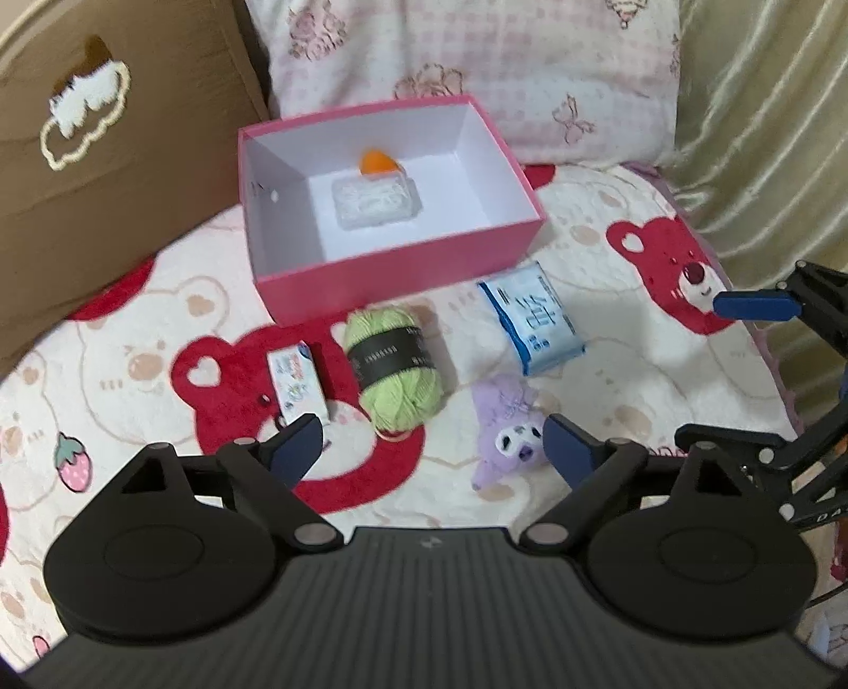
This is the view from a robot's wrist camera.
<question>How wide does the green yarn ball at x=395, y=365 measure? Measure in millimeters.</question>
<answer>70 mm.</answer>
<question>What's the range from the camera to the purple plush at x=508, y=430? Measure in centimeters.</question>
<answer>35.6 cm.</answer>
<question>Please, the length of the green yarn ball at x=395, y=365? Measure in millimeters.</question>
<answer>119 mm.</answer>
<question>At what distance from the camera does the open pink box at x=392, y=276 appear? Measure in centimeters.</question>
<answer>38.0 cm.</answer>
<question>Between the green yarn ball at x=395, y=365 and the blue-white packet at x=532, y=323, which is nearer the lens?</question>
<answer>The green yarn ball.</answer>
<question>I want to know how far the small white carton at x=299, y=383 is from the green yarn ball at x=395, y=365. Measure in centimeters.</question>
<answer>10.2 cm.</answer>
